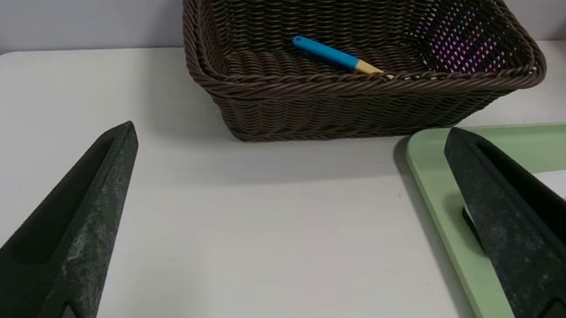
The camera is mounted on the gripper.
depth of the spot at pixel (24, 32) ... 17.5 in
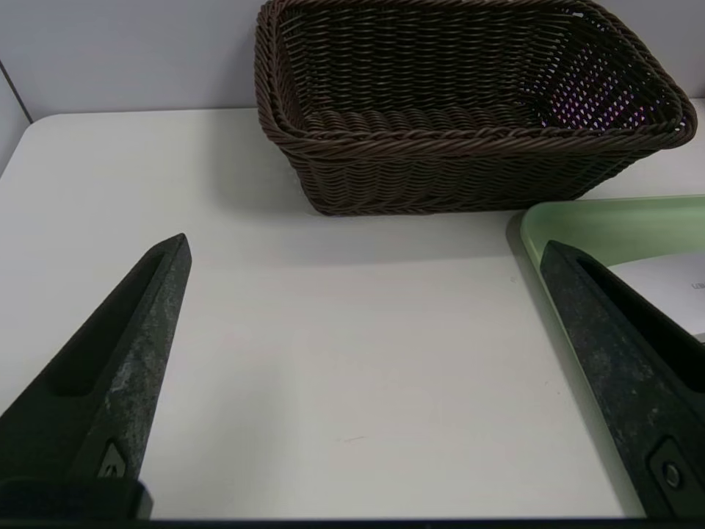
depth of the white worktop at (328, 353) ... 12.1 in
